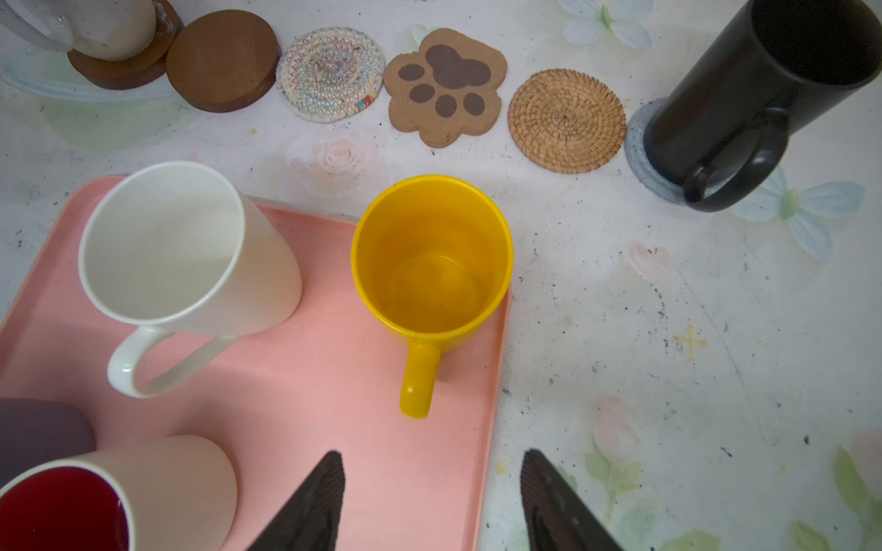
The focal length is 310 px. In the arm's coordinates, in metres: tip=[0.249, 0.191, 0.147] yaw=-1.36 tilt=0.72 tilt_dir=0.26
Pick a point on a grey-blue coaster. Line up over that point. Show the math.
Grey-blue coaster: at (636, 143)
Spot straight below the gripper: (435, 414)
Error right in the picture ≈ 0.182 m
Error up in the picture ≈ 0.215 m
Picture right, in the arm's axes = (cos(yaw), sin(yaw)) = (cos(-1.36), sin(-1.36)) = (0.209, -0.978)
Picture up, in the arm's axes = (-sin(yaw), cos(yaw)) = (0.978, 0.209)
Move = error right · picture right + error up · picture up = 0.182 · (0.209, -0.978) + 0.215 · (0.978, 0.209) = (0.248, -0.133) m
New position = tip + move = (0.249, 0.191) + (0.248, -0.133) = (0.497, 0.058) m
Distance to move = √(0.248² + (-0.133)²) = 0.281 m
Lined up already (within 0.02 m)? 0.281 ≥ 0.02, so no
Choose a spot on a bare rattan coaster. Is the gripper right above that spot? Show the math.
Bare rattan coaster: at (566, 119)
Spot straight below the gripper: (435, 414)
Error right in the picture ≈ 0.123 m
Error up in the picture ≈ 0.242 m
Picture right, in the arm's axes = (cos(yaw), sin(yaw)) = (cos(-1.36), sin(-1.36)) = (0.209, -0.978)
Picture up, in the arm's axes = (-sin(yaw), cos(yaw)) = (0.978, 0.209)
Move = error right · picture right + error up · picture up = 0.123 · (0.209, -0.978) + 0.242 · (0.978, 0.209) = (0.262, -0.070) m
New position = tip + move = (0.249, 0.191) + (0.262, -0.070) = (0.511, 0.121) m
Distance to move = √(0.262² + (-0.070)²) = 0.271 m
Lined up (within 0.02 m)? 0.271 ≥ 0.02, so no
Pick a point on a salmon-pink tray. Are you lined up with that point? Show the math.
Salmon-pink tray: at (309, 396)
Spot straight below the gripper: (435, 414)
Error right in the picture ≈ -0.094 m
Error up in the picture ≈ 0.012 m
Picture right, in the arm's axes = (cos(yaw), sin(yaw)) = (cos(-1.36), sin(-1.36)) = (0.209, -0.978)
Picture up, in the arm's axes = (-sin(yaw), cos(yaw)) = (0.978, 0.209)
Move = error right · picture right + error up · picture up = -0.094 · (0.209, -0.978) + 0.012 · (0.978, 0.209) = (-0.008, 0.094) m
New position = tip + move = (0.249, 0.191) + (-0.008, 0.094) = (0.241, 0.285) m
Distance to move = √((-0.008)² + 0.094²) = 0.094 m
Lined up (within 0.02 m)? 0.094 ≥ 0.02, so no
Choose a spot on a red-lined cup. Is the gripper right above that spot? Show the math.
Red-lined cup: at (144, 486)
Spot straight below the gripper: (435, 414)
Error right in the picture ≈ -0.146 m
Error up in the picture ≈ -0.025 m
Picture right, in the arm's axes = (cos(yaw), sin(yaw)) = (cos(-1.36), sin(-1.36)) = (0.209, -0.978)
Picture up, in the arm's axes = (-sin(yaw), cos(yaw)) = (0.978, 0.209)
Move = error right · picture right + error up · picture up = -0.146 · (0.209, -0.978) + (-0.025) · (0.978, 0.209) = (-0.055, 0.138) m
New position = tip + move = (0.249, 0.191) + (-0.055, 0.138) = (0.194, 0.329) m
Distance to move = √((-0.055)² + 0.138²) = 0.149 m
Lined up (within 0.02 m)? 0.149 ≥ 0.02, so no
